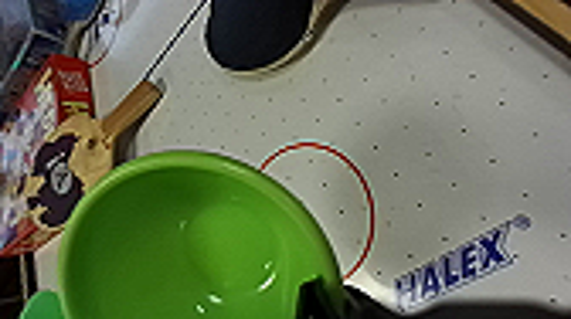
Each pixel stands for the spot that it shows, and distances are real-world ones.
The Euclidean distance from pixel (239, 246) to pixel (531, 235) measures 16.4 cm.
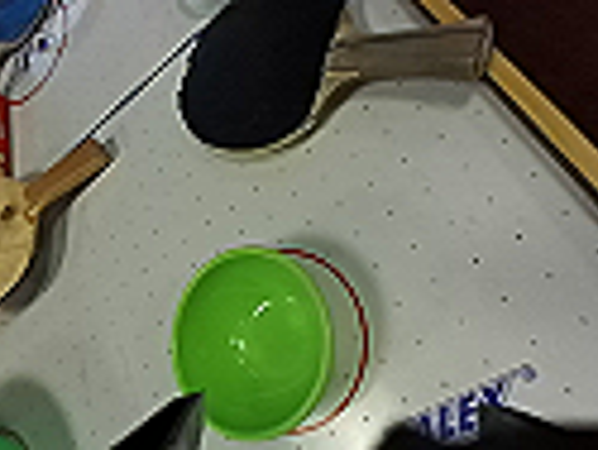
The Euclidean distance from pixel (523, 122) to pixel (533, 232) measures 6.6 cm.
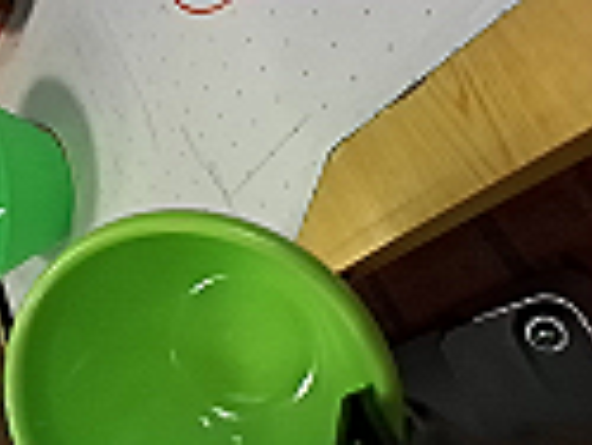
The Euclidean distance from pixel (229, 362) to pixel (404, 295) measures 98.1 cm.
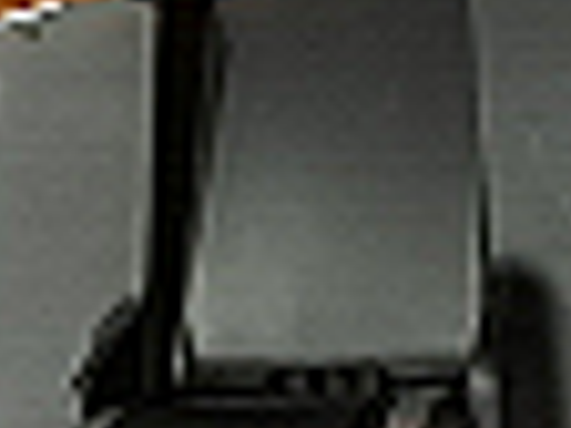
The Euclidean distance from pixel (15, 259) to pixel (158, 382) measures 11.5 cm.
